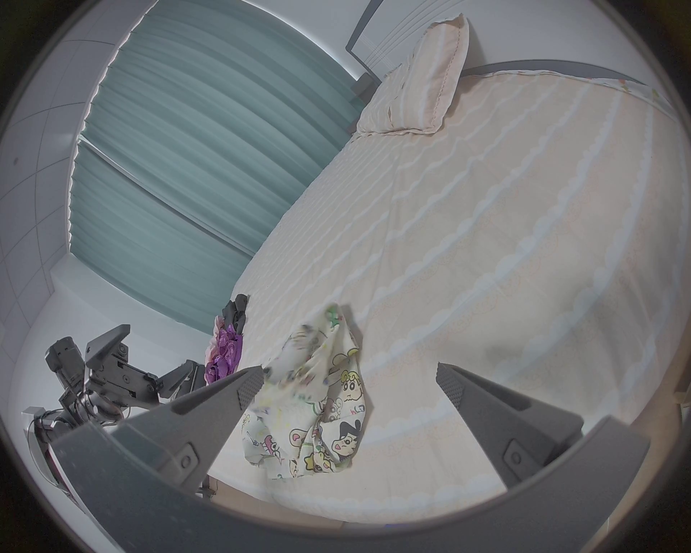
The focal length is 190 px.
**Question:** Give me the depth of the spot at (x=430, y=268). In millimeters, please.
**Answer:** approx. 213 millimeters

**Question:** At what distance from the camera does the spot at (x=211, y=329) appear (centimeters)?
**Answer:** approx. 217.8 centimeters

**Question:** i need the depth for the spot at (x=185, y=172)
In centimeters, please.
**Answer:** approx. 111.0 centimeters

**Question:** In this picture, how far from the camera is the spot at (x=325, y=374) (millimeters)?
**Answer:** approx. 222 millimeters

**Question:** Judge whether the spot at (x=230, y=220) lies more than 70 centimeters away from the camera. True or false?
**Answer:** true

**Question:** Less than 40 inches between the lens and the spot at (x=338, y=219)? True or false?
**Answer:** true

